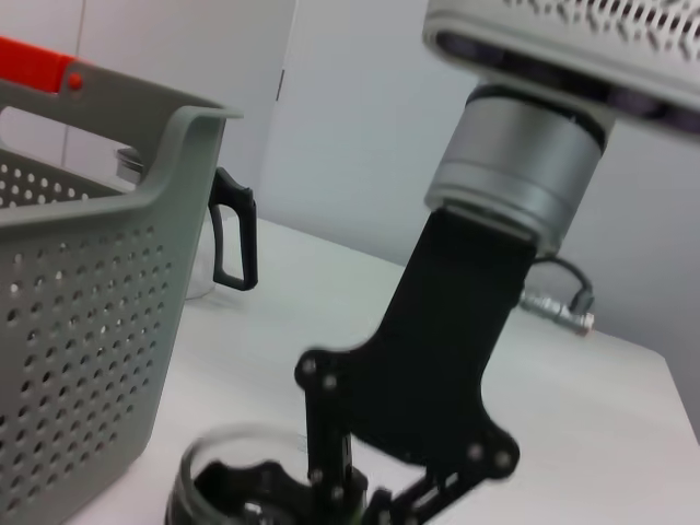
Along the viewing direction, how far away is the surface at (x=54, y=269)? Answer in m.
The camera is 0.235 meters from the surface at (x=54, y=269).

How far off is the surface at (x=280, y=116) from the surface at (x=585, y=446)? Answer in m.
Close to 0.625 meters.

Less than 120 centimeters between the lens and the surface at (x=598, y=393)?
yep

